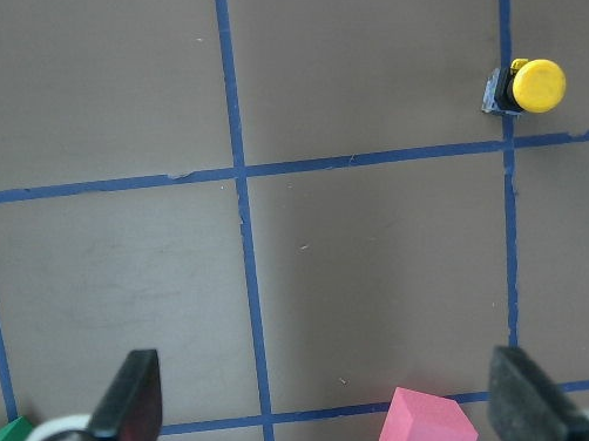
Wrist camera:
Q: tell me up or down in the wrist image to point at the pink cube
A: Down
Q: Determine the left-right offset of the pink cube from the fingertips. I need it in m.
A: 0.102m to the right
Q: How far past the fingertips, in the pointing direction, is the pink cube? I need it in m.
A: About 0.266m
